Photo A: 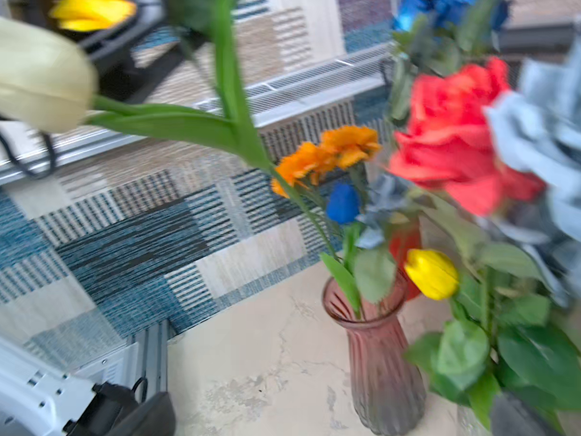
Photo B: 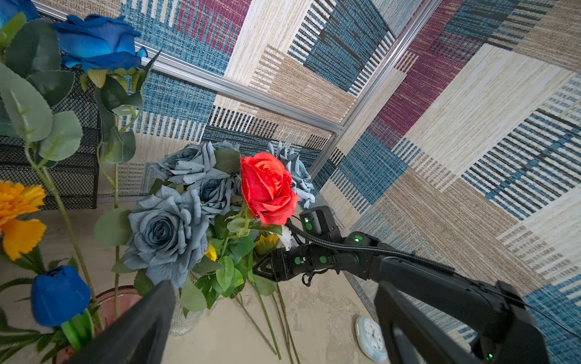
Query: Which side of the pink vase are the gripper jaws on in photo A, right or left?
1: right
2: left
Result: 2
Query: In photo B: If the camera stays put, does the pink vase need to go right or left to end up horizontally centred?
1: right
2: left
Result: 1
